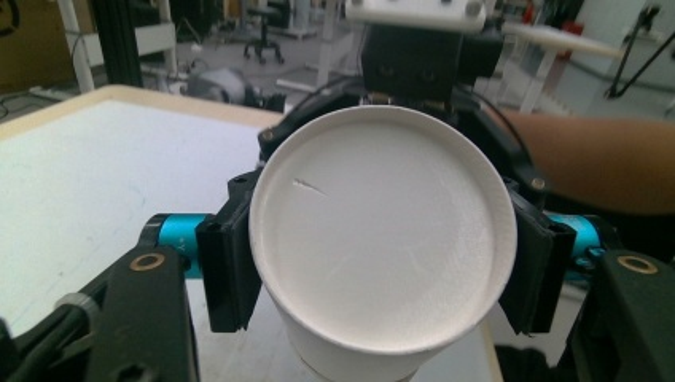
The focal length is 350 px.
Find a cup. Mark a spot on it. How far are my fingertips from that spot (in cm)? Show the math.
Where the fingertips would meet: pixel (367, 213), depth ≈ 11.4 cm
Cup: pixel (382, 239), depth ≈ 8.2 cm
Ahead = object depth - fingertip depth = 8.2 - 11.4 = -3.2 cm
Right of the fingertips ≈ 0.1 cm
Down from the fingertips ≈ 0.4 cm
Distance = sqrt(ahead^2 + right^2 + down^2) = sqrt((-3.2)^2 + 0.1^2 + 0.4^2) = 3.2 cm
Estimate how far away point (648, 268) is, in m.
0.07
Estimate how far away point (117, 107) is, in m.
0.50
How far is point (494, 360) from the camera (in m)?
0.24
